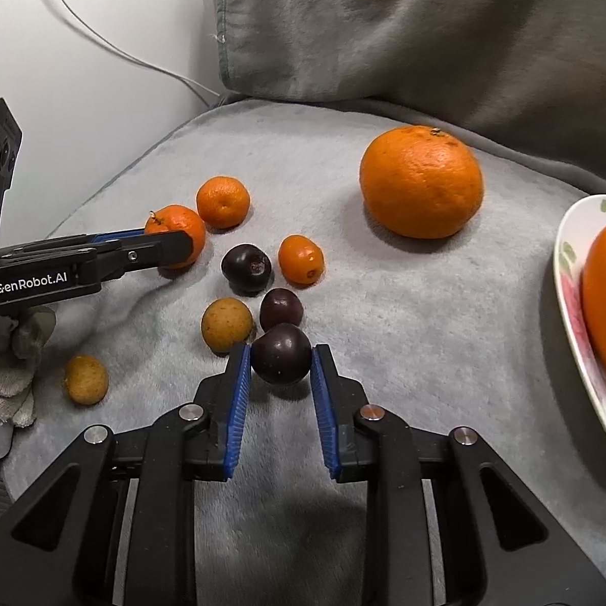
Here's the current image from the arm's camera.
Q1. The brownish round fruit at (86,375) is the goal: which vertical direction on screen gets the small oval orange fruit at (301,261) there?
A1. Down

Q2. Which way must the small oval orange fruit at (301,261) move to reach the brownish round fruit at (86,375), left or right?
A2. Left

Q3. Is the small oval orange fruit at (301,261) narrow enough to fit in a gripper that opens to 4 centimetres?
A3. Yes

